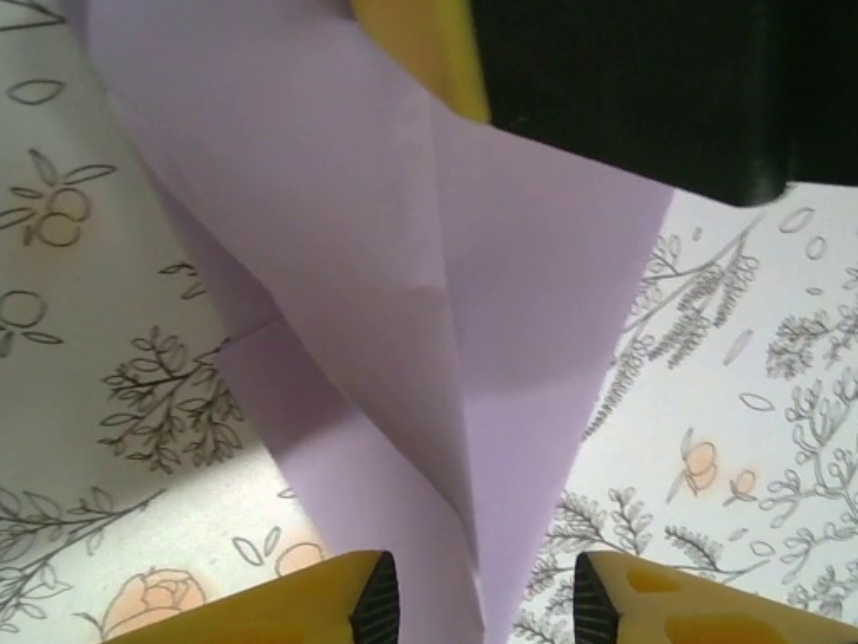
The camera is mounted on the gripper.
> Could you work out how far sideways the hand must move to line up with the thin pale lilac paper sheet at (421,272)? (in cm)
left by 1.2 cm
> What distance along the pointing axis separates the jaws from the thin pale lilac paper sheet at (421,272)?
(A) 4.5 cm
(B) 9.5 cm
A
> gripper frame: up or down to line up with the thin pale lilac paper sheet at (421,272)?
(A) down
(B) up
B
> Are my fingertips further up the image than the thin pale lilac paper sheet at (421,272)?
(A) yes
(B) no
B
